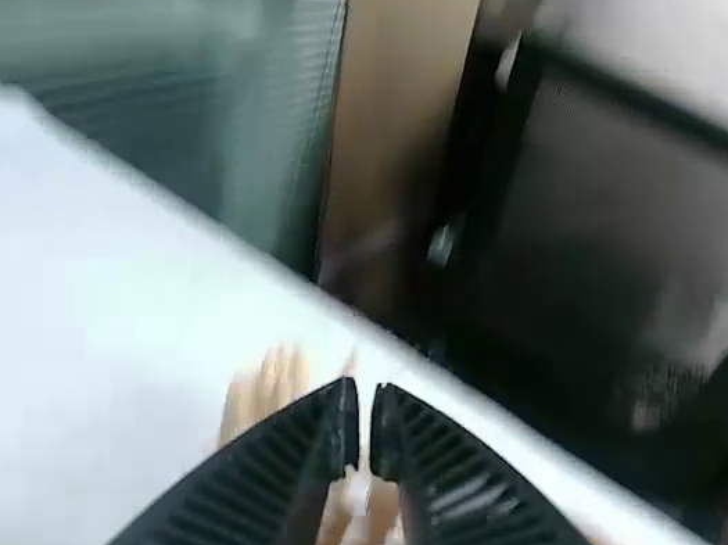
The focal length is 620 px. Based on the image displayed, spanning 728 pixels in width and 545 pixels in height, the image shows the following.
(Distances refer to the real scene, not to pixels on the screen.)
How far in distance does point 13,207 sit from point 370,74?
0.74 meters

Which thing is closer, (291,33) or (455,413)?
(455,413)

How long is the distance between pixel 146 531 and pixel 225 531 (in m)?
0.01

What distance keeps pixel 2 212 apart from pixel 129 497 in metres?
0.28

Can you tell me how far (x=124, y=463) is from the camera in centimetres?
36.5

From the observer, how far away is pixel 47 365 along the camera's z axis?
0.41 metres

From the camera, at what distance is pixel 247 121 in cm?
106.9

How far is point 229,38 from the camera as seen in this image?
953mm

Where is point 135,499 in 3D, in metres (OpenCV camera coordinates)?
(-0.127, 0.127, 0.350)

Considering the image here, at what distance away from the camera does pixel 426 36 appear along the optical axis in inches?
47.58

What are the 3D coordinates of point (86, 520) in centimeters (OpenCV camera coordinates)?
(-14.7, 13.2, 33.6)

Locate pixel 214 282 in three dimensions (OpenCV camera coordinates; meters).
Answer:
(-0.119, 0.008, 0.505)

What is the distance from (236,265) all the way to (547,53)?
371mm

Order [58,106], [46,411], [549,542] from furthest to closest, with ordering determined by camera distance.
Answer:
[58,106], [46,411], [549,542]

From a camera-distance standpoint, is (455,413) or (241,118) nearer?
(455,413)

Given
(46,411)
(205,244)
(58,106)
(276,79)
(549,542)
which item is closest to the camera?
(549,542)

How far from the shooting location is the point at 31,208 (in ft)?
1.72

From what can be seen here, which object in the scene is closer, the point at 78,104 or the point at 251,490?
the point at 251,490

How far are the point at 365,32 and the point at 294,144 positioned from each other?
0.24 meters

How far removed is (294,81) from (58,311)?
0.76m

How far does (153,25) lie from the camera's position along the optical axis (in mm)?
839

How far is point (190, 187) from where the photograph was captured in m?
1.03

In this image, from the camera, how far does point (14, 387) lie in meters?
0.39
